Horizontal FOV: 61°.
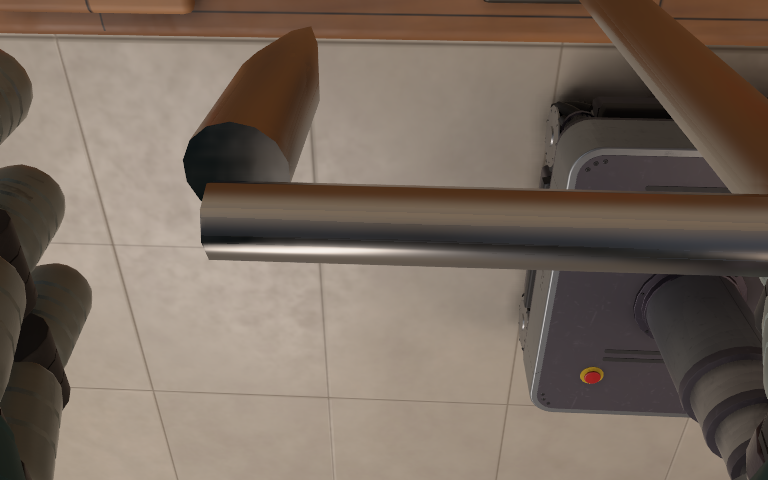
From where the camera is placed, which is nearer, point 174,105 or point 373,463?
point 174,105

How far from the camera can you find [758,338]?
104.2cm

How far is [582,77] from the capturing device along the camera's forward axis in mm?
1298

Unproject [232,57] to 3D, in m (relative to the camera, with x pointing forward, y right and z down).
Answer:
(1.312, -0.303, -0.365)

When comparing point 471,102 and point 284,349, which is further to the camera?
point 284,349

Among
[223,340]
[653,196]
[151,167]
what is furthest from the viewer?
[223,340]

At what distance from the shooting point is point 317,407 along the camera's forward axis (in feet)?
6.117

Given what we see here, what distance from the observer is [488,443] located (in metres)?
1.912

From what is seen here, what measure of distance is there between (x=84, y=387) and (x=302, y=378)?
63.4cm

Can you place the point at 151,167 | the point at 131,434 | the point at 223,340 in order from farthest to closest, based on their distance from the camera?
the point at 131,434, the point at 223,340, the point at 151,167

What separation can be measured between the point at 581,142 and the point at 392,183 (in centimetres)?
46.2

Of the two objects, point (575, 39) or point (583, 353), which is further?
point (583, 353)

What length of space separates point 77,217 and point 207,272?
325 millimetres

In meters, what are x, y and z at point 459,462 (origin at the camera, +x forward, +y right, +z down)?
(1.966, 0.227, 0.668)

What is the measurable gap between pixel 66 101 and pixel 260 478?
127.3 cm

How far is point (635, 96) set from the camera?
4.311ft

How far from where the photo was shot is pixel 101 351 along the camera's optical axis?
5.856 feet

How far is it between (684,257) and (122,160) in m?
1.490

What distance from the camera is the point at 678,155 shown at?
1081 millimetres

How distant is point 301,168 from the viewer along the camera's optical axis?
144.3 centimetres

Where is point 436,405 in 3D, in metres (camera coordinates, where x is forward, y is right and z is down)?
(1.835, 0.147, 0.464)

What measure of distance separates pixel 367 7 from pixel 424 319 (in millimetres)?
1280

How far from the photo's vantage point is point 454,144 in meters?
1.392
